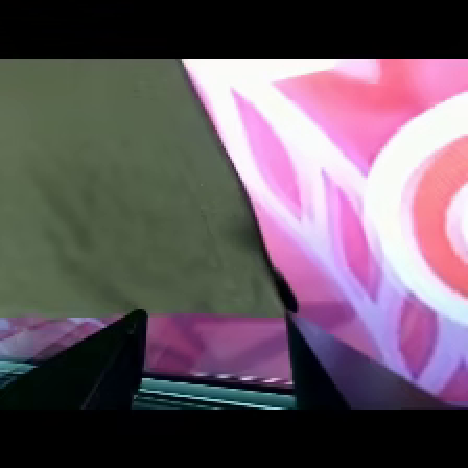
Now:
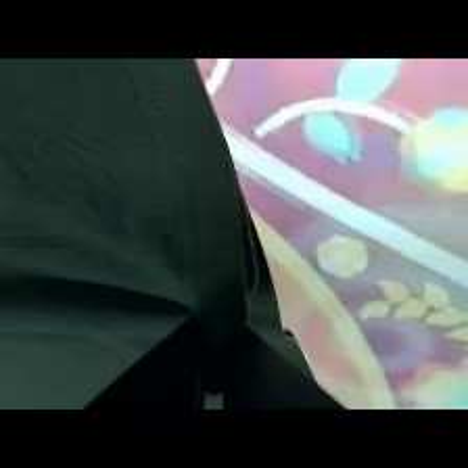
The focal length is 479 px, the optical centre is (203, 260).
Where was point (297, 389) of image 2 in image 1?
on the gripper
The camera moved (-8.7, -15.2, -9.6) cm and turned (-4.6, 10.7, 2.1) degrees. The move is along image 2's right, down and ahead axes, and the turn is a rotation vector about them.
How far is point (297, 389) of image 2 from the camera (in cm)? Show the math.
Same point in image 1: it moves with the camera, so can't triangulate
Depth by eye ≈ 10.7 cm
